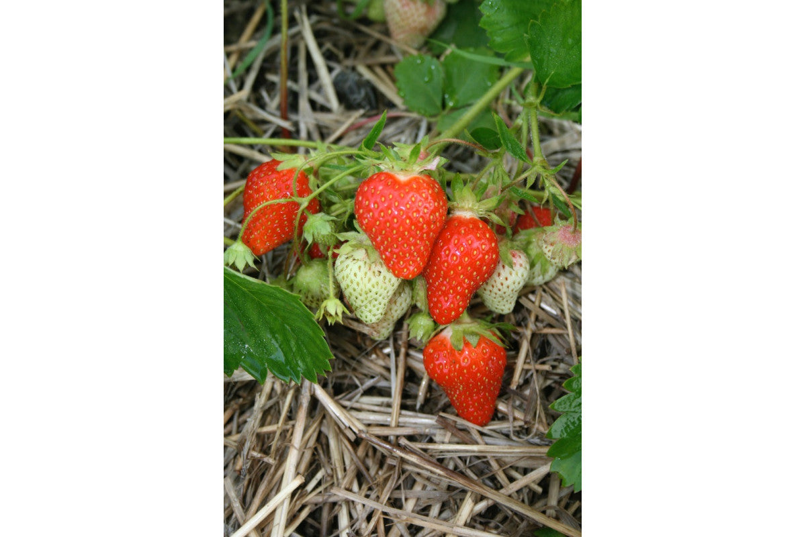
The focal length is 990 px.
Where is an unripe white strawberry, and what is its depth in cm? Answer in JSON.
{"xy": [364, 280], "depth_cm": 37.3}
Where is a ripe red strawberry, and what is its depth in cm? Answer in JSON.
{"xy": [459, 265], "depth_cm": 37.0}
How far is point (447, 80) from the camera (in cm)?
48.7
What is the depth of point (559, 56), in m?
0.389
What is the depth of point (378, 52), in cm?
53.4
